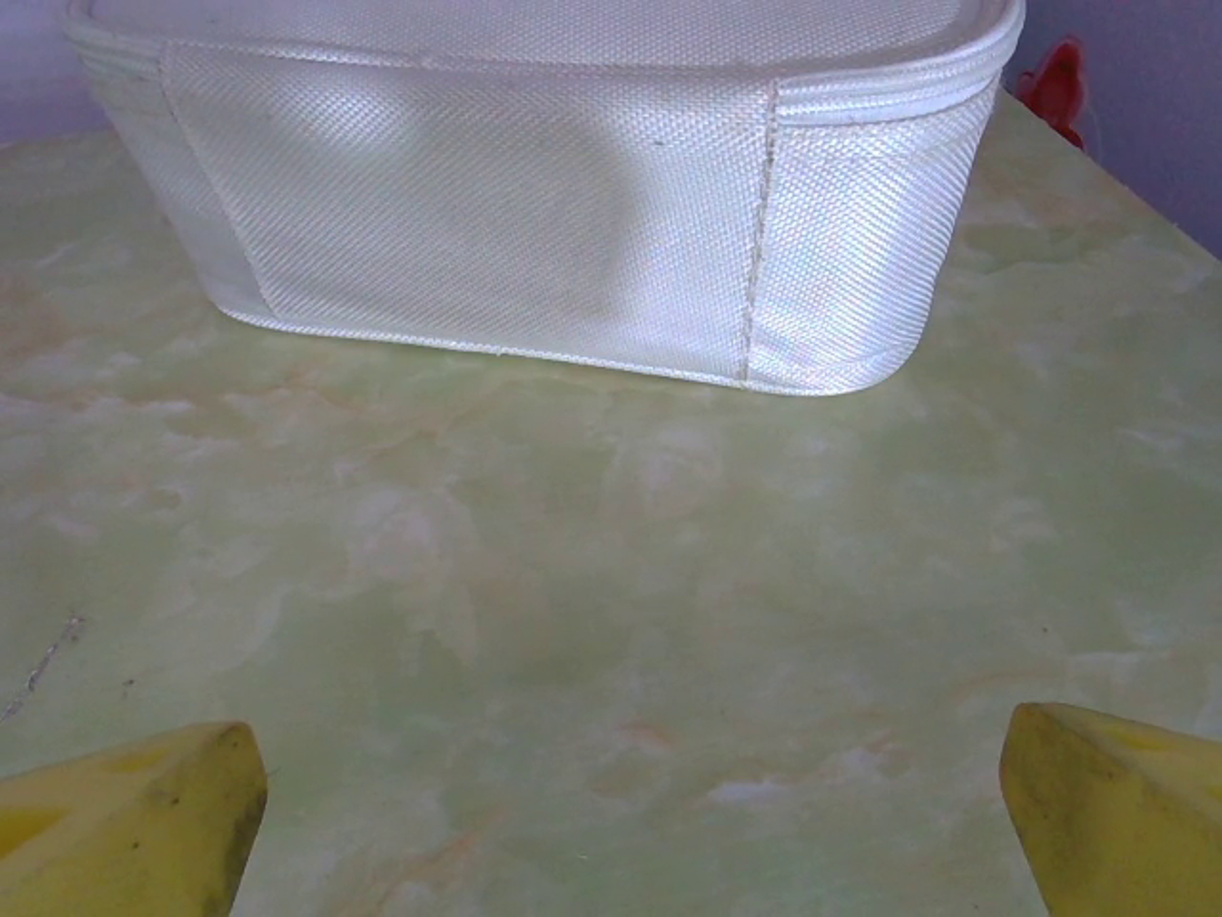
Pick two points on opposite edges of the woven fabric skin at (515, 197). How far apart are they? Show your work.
Actual size ≈ 22.8 cm
Edge pixels: (157, 197), (961, 197)
Apparent size = 961 - 157 = 804 px
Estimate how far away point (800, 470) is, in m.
0.202
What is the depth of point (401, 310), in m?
0.231
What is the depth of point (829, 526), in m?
0.190
